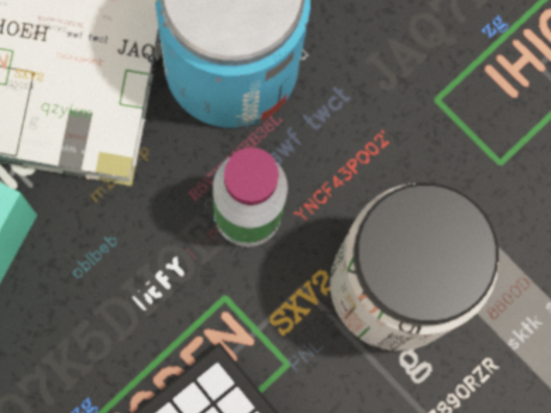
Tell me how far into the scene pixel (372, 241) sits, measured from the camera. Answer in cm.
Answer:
75.0 cm
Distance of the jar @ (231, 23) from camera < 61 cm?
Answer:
no
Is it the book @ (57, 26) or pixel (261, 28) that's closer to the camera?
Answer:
pixel (261, 28)
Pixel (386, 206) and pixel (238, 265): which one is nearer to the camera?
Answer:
pixel (386, 206)
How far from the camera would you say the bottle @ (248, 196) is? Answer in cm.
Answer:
77.0 cm
